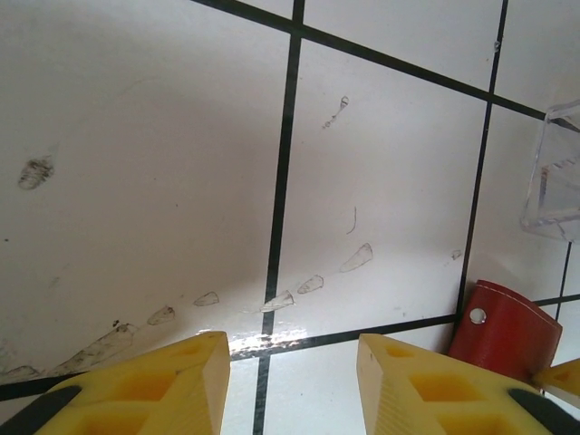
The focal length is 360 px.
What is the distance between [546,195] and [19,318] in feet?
0.76

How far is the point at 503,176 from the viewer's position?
169 millimetres

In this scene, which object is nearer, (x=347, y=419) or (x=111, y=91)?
(x=111, y=91)

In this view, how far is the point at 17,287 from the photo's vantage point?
81mm

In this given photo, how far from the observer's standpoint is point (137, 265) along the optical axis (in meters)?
0.09

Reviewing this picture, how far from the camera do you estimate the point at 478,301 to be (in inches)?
6.26

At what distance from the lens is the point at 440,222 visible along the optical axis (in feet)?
0.49

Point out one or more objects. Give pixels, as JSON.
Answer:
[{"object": "clear plastic tray", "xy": [555, 172]}]

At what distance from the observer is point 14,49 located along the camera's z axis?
75 millimetres

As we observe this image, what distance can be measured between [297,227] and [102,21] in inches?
2.94

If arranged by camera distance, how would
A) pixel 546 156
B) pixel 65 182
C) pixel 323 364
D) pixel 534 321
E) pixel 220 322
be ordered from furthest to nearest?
pixel 546 156 > pixel 534 321 > pixel 323 364 > pixel 220 322 > pixel 65 182

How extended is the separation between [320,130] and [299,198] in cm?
2.3

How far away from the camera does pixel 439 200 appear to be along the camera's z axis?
0.15 metres

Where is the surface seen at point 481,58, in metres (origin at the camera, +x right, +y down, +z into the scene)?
(0.081, -0.068, 0.149)

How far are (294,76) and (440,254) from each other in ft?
0.32

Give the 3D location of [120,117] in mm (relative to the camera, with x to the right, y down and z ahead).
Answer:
(-41, -25, 86)

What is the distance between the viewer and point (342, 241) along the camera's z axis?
0.412ft
